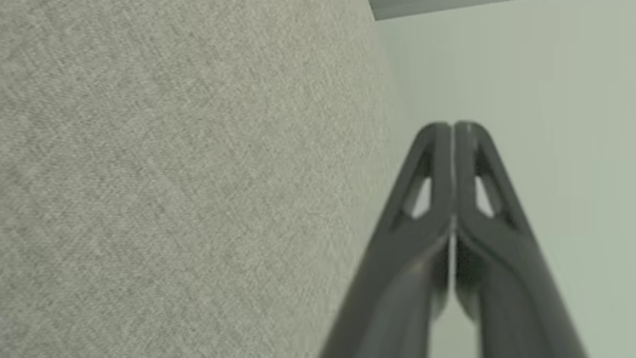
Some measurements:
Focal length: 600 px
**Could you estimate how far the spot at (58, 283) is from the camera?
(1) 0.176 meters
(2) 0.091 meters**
1

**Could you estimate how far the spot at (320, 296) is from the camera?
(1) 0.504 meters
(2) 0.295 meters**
2

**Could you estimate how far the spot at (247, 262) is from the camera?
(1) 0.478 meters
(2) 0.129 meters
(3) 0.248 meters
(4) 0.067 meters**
3

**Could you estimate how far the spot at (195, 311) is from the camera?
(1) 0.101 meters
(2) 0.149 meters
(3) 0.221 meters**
3

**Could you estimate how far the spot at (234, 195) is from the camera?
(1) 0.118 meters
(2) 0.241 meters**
2

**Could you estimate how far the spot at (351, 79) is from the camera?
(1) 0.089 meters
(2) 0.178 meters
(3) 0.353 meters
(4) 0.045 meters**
3

